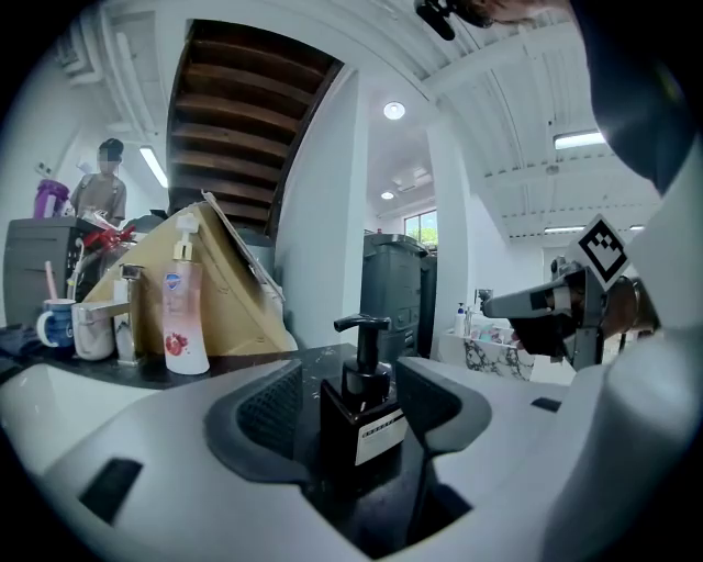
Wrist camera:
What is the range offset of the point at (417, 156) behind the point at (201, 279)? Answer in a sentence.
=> It's 312.1 cm farther away.
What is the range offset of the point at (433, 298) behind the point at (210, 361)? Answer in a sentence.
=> It's 112.6 cm farther away.
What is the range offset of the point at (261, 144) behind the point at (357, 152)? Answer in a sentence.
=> It's 43.9 cm farther away.
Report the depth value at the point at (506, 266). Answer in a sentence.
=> The depth is 398.0 cm.
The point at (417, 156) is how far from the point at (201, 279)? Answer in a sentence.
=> That's roughly 475.9 cm.
